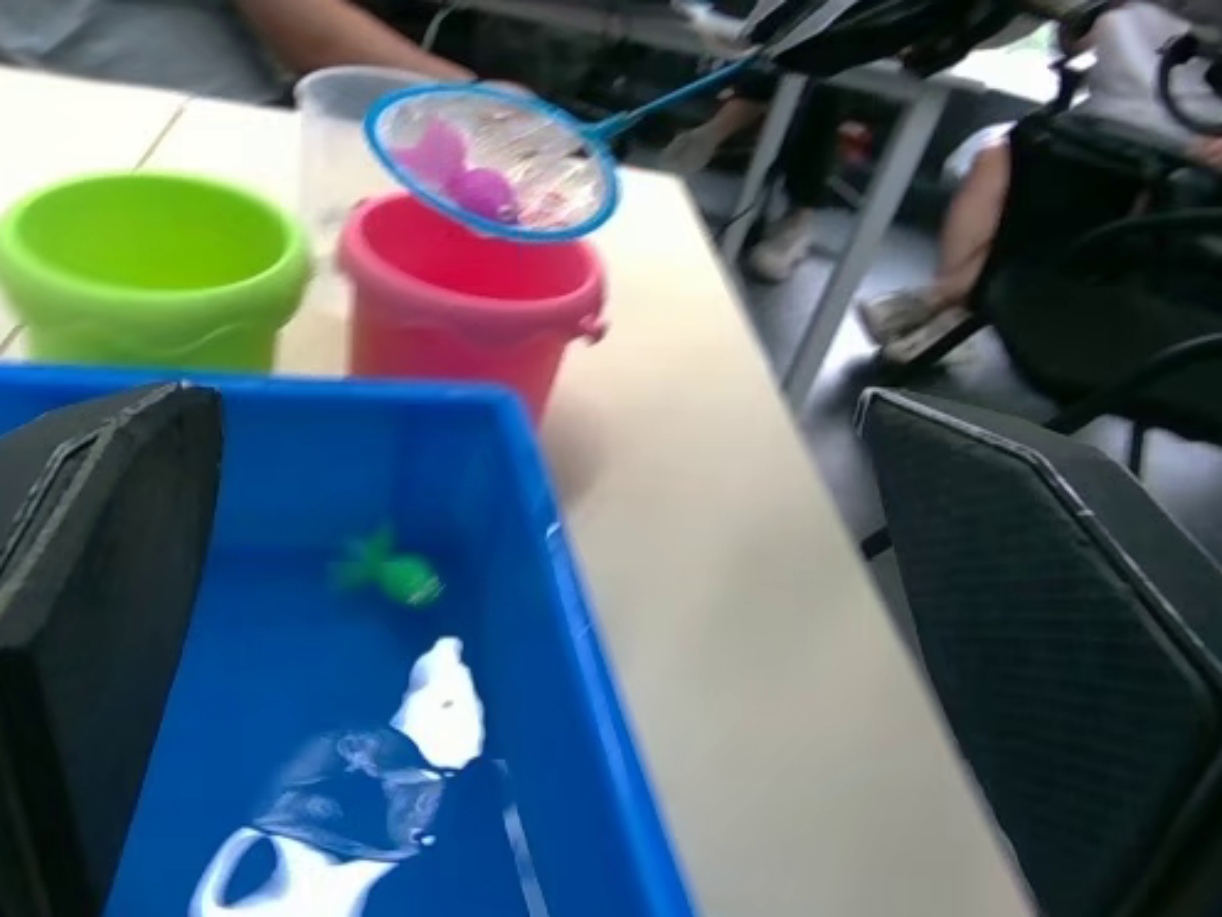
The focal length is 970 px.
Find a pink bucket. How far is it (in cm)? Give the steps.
Pixel: (459, 304)
Endpoints: (350, 276), (596, 339)
Span in pixels = sqrt((596 - 350)^2 + (339 - 276)^2) = 254 px
True span ≈ 9.8 cm
Depth = focal length * true span / span in pixels = 970 * 9.8 / 254 = 37.4 cm
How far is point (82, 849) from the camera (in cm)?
6.6
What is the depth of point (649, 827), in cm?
20.6
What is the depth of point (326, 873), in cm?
24.8
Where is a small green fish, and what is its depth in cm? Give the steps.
Pixel: (373, 563)
Endpoints: (347, 553), (438, 577)
Span in pixels = sqrt((438 - 347)^2 + (577 - 553)^2) = 94 px
True span ≈ 3.4 cm
Depth = focal length * true span / span in pixels = 970 * 3.4 / 94 = 35.1 cm
